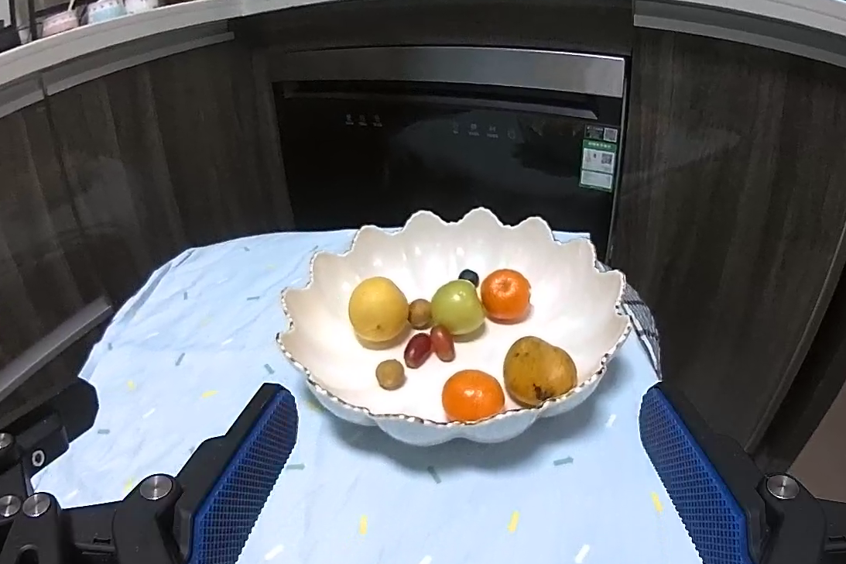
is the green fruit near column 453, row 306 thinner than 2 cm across no
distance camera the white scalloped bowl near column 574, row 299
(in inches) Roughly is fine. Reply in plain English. The z-distance from the camera to the white scalloped bowl near column 574, row 299 is 17 in.
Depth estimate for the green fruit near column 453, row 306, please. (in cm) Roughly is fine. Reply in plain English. The estimated depth of the green fruit near column 453, row 306 from the camera is 41 cm.
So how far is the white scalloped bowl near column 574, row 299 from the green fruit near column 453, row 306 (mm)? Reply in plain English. A string stretched from the white scalloped bowl near column 574, row 299 to the green fruit near column 453, row 306 would measure 112 mm.
